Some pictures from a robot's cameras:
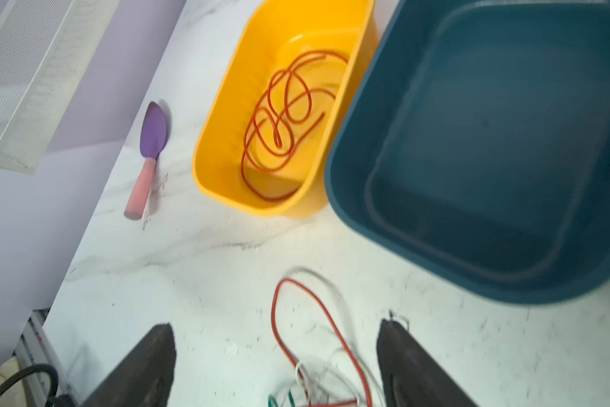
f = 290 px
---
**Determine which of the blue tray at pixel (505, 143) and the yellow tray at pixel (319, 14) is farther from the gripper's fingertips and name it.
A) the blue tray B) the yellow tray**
B

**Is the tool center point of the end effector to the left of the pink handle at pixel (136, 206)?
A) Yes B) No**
B

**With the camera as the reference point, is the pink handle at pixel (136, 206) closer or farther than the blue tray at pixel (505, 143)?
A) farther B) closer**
A

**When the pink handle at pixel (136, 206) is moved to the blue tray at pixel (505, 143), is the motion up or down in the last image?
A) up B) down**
A

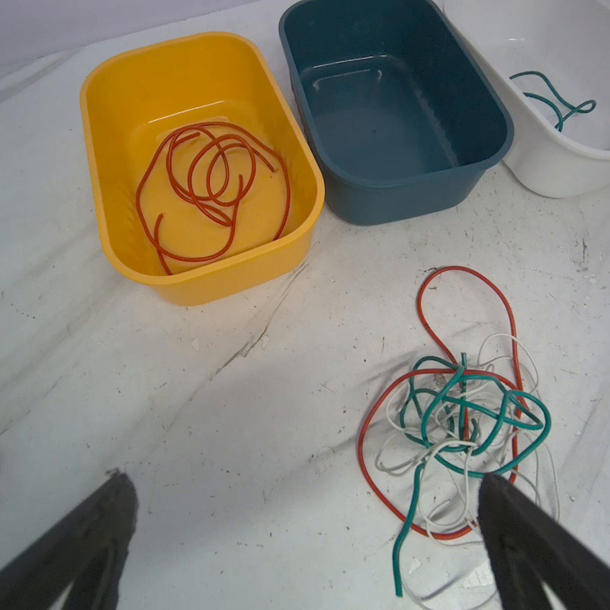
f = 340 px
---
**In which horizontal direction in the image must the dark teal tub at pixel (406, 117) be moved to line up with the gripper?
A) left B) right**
A

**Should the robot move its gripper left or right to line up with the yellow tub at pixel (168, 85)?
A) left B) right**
A

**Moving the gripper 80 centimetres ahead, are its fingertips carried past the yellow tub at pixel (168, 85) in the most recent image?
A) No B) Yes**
B

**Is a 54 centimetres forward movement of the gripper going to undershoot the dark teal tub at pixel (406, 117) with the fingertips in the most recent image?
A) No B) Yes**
A

